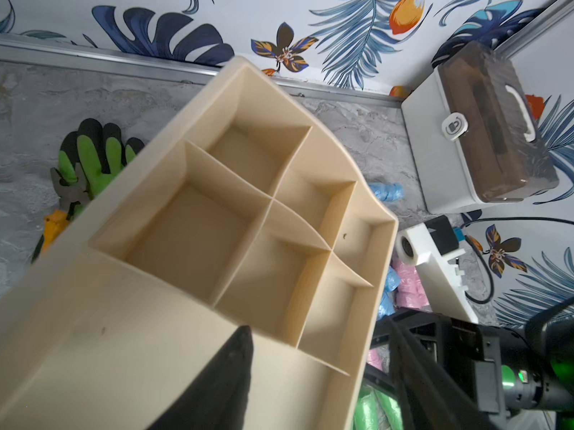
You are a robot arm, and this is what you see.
L/R of the green work glove at [92, 156] w.r.t. gripper - Left.
axial distance tip to the green work glove at [92, 156] - 24 centimeters.
